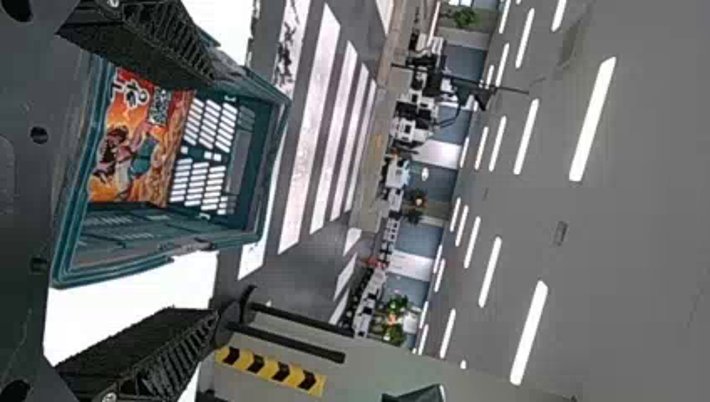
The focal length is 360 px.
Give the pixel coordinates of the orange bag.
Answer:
[134, 151]

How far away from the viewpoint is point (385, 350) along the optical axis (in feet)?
9.98

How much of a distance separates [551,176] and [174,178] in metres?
4.94

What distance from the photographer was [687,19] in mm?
2668

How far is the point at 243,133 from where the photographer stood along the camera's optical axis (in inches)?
19.62

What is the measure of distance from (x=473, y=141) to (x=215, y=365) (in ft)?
39.09

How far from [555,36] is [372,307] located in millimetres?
7543

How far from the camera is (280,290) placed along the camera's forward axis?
12.195 ft

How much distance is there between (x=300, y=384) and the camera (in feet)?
7.99

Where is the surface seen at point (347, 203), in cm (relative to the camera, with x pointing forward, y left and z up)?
(614.0, 13.0, -7.0)

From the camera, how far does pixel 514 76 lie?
828.7 cm

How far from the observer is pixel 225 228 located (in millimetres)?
480

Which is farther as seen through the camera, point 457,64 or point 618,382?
point 457,64

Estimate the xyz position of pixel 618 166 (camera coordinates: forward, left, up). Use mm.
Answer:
(3075, -2251, 280)

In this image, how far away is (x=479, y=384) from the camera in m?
2.81

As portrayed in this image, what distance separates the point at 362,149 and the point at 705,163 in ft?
15.32

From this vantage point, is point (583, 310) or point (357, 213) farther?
point (357, 213)

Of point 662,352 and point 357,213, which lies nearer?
point 662,352
